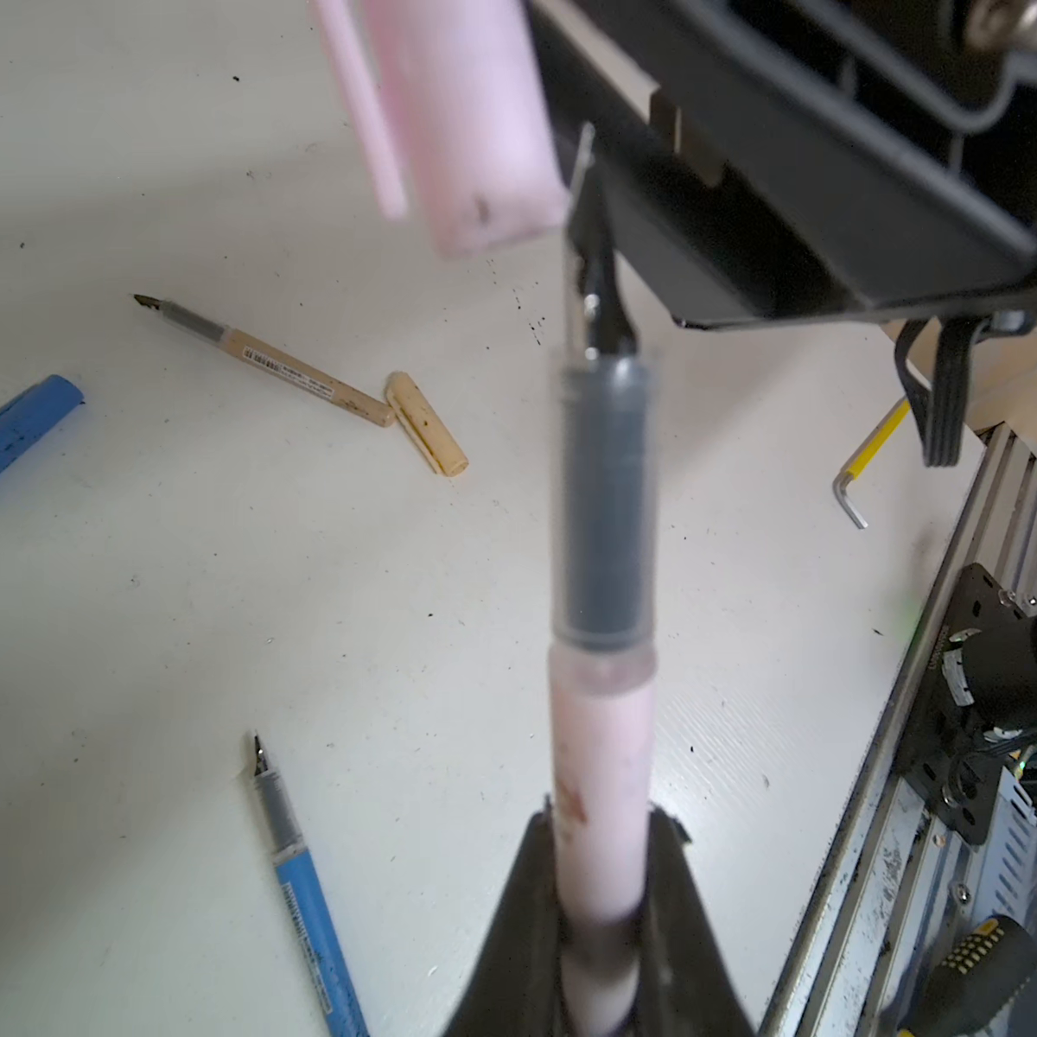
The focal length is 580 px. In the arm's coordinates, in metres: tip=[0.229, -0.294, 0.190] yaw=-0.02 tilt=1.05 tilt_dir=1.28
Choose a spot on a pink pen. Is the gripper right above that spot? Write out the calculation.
Pink pen: pixel (603, 764)
Spot straight below the gripper: (410, 868)
Gap right in the image ≈ -0.016 m (as if seen from straight overhead; perspective puts the point's pixel right of the landing spot)
Gap up in the image ≈ 0.007 m
Image right, in the arm's axes = (cos(yaw), sin(yaw)) = (cos(-0.02), sin(-0.02)) = (1.000, -0.020)
Image up, in the arm's axes = (-sin(yaw), cos(yaw)) = (0.020, 1.000)
Move = gap right × image right + gap up × image up = -0.016 × (1.000, -0.020) + 0.007 × (0.020, 1.000) = (-0.016, 0.007) m
Goal = tip + move = (0.229, -0.294) + (-0.016, 0.007) = (0.213, -0.287) m
Length of the move = √((-0.016)² + 0.007²) = 0.017 m
Lined up (within 0.02 m)? 0.017 < 0.02, so yes
